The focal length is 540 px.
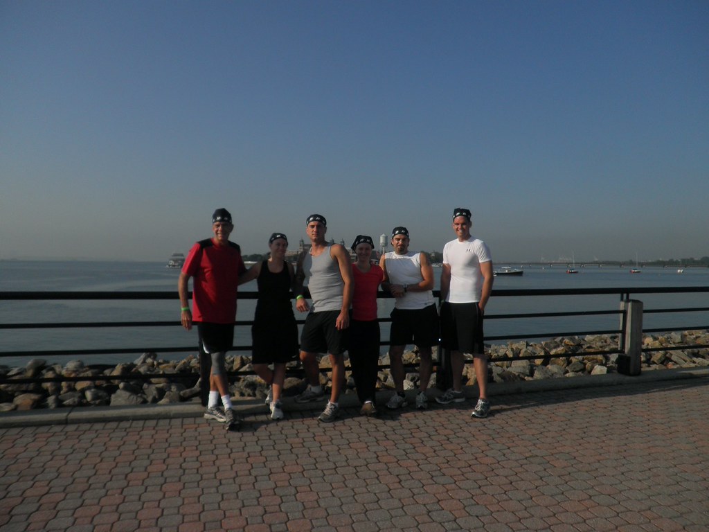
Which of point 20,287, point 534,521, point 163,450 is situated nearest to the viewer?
point 534,521

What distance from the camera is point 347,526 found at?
309 centimetres

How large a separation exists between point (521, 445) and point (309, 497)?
1.94m

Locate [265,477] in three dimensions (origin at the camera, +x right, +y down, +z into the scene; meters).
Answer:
(-0.62, 1.47, 3.75)

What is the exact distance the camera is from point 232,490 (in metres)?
3.54

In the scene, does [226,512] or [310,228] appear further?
[310,228]

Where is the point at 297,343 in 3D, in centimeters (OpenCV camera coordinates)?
(-55, 75, 520)

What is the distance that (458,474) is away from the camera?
3.86 metres

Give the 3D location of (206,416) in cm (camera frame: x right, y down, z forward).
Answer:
(-138, 141, 504)

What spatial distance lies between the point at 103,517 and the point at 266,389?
5.81m

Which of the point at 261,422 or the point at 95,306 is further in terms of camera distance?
the point at 95,306

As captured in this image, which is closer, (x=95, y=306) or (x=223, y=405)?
(x=223, y=405)

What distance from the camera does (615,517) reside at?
322 cm

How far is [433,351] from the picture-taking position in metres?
7.26

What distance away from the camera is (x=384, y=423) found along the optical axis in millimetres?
5000

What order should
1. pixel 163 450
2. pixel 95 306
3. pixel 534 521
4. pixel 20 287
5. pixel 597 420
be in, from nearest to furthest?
1. pixel 534 521
2. pixel 163 450
3. pixel 597 420
4. pixel 95 306
5. pixel 20 287

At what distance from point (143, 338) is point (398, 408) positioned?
20.8m

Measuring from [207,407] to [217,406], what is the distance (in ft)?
0.67

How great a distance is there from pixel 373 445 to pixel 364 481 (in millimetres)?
705

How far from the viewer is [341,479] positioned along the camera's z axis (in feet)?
12.3

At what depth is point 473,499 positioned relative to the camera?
3451 mm

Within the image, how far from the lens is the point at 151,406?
16.9ft

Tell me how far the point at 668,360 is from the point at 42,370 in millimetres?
13743
